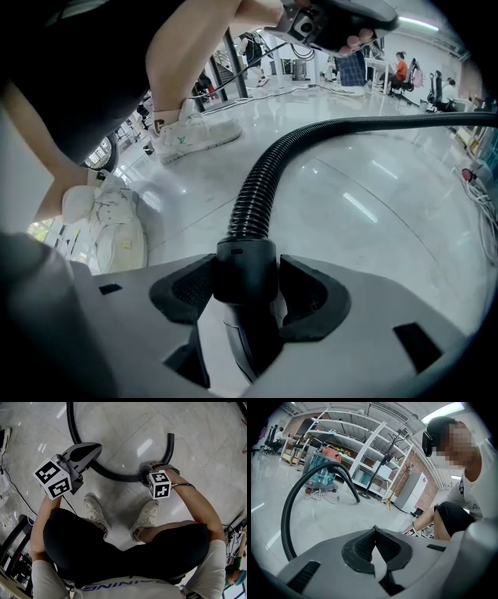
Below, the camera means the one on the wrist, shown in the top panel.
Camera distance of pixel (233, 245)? 10.0 cm
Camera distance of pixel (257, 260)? 9.5 cm
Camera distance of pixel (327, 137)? 21.3 cm
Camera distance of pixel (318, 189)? 14.4 cm
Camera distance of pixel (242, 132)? 33.1 cm
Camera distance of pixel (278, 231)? 12.5 cm
